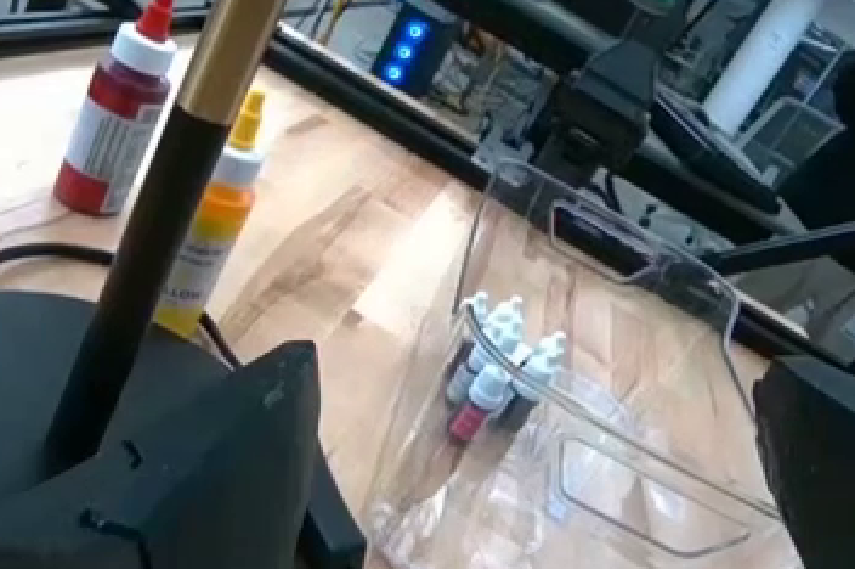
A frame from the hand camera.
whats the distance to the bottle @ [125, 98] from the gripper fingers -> The Euclidean distance from the gripper fingertips to the bottle @ [125, 98] is 0.35 m.
